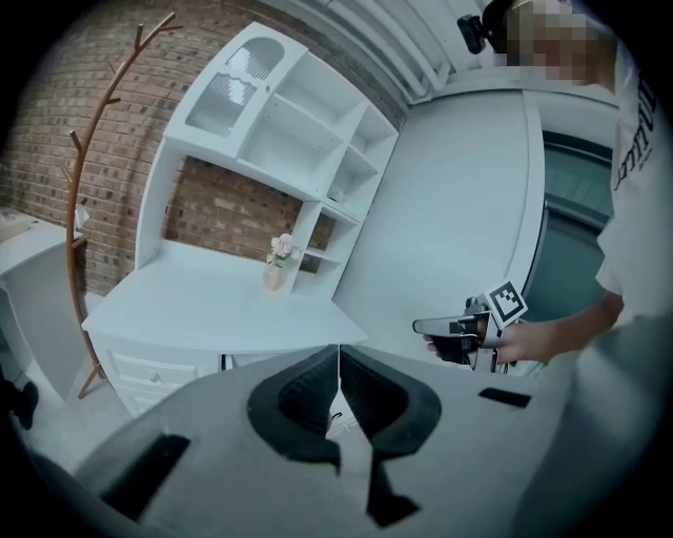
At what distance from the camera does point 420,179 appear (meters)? About 0.989 m from the camera.
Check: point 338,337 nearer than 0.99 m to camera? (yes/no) yes
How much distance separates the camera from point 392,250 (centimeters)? About 107.7 cm from the camera.
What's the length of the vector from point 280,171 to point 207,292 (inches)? Around 27.0 in, point to point.
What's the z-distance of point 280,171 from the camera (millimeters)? Roughly 750 mm.
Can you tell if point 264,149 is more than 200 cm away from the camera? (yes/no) no
